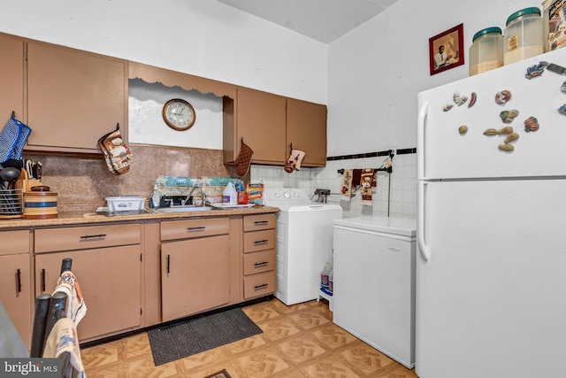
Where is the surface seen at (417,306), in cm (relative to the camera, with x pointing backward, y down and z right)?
(-157, 67, 76)

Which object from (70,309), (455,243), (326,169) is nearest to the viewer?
(70,309)

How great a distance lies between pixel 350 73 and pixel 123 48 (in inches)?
90.8

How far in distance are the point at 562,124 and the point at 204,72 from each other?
265cm

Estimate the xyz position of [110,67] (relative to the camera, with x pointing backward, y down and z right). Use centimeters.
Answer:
(-219, -96, -137)

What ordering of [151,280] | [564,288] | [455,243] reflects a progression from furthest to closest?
[151,280], [455,243], [564,288]

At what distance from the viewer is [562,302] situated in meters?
1.07

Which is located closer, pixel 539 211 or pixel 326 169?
pixel 539 211

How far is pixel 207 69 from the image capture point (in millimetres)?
2744

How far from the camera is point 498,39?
1.42 metres

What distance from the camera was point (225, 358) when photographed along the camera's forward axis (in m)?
1.85

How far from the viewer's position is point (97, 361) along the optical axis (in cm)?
179

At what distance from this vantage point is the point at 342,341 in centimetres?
207

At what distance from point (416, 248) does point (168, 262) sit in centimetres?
178

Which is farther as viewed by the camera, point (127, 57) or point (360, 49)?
point (360, 49)

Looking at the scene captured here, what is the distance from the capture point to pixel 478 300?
1.31m

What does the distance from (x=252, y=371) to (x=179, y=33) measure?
285cm

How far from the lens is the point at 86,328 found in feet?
6.17

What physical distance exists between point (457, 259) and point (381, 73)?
6.87 feet

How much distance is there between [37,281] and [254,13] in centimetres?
304

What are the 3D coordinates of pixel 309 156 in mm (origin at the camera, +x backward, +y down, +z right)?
(-3324, -393, 314)

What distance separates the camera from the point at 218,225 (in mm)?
2420

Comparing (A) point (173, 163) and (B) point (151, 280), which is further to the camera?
(A) point (173, 163)
